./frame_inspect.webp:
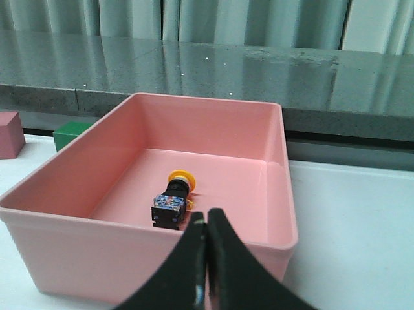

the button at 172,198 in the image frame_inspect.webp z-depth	15in
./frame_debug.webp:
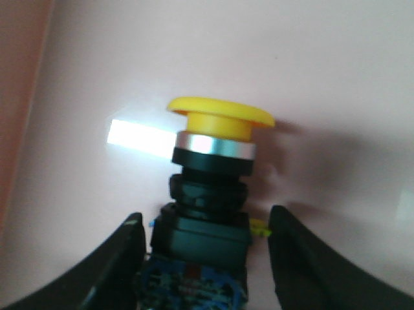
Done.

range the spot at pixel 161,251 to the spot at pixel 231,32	4in
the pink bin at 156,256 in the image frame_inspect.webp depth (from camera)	10in
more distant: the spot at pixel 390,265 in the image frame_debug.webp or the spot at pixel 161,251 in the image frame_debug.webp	The spot at pixel 390,265 in the image frame_debug.webp
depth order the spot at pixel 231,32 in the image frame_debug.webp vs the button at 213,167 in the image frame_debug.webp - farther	The spot at pixel 231,32 in the image frame_debug.webp
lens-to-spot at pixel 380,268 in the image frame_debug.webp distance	5in
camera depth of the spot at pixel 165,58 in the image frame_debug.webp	6in
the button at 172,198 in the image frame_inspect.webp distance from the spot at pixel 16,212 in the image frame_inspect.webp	7in
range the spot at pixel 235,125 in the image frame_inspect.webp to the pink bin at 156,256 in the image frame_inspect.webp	12in
